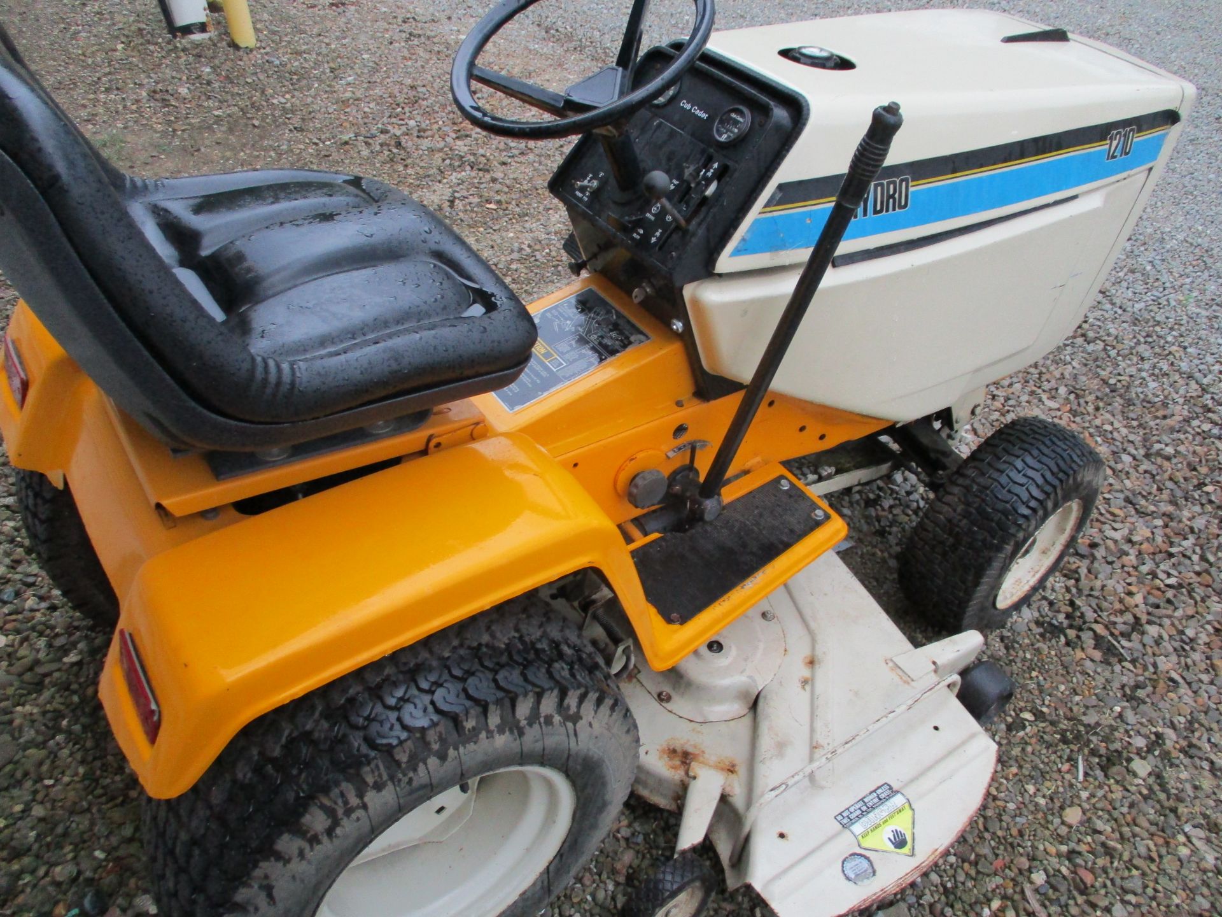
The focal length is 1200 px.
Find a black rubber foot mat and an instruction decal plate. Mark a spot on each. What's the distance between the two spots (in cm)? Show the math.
Black rubber foot mat: pixel (725, 549), depth ≈ 147.4 cm
Instruction decal plate: pixel (571, 346), depth ≈ 137.3 cm
Difference across the image ≈ 30.4 cm
Depth difference = 147.4 - 137.3 = 10.1 cm
Straight-line distance = √(difference across the image² + depth difference²) = √(30.4² + 10.1²) = 32.0 cm
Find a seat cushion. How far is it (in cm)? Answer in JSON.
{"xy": [335, 286], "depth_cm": 113.2}
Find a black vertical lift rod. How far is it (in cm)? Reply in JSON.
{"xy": [803, 296], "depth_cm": 119.4}
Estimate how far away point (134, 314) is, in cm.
88.9
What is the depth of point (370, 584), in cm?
102.5
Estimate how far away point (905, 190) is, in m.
1.348
